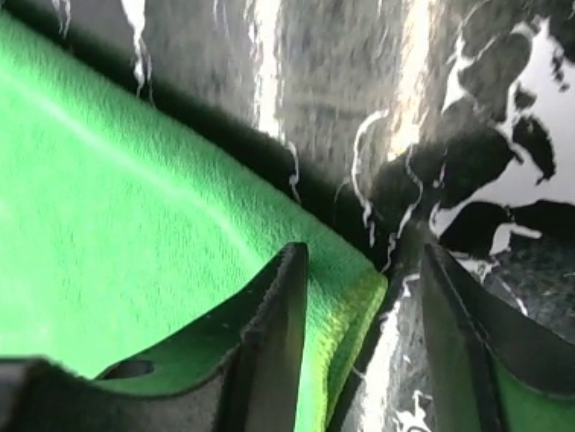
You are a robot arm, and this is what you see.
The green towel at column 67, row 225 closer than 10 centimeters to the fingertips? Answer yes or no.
No
